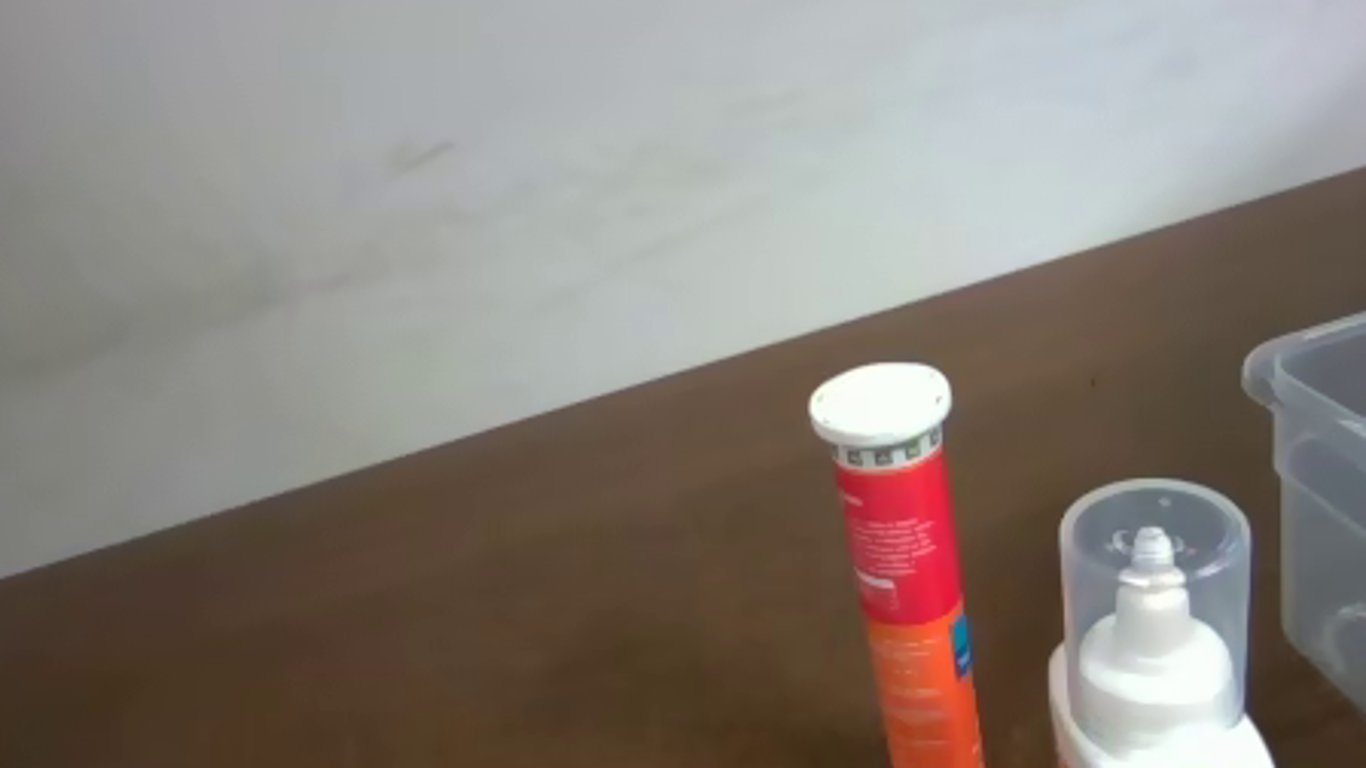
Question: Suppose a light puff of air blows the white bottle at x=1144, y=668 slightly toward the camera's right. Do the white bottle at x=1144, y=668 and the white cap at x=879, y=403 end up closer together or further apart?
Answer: further apart

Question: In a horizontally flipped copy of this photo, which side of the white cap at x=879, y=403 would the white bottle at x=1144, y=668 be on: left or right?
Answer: left

